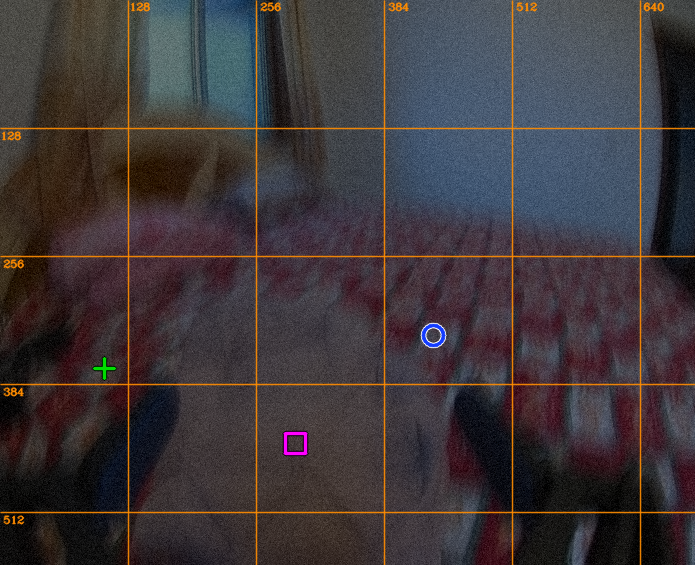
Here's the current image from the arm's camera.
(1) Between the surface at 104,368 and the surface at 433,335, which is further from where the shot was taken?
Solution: The surface at 433,335
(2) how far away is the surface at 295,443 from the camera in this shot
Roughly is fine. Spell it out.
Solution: Twenty-four centimetres
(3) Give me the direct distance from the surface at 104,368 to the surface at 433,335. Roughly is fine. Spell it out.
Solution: Fifty-seven centimetres
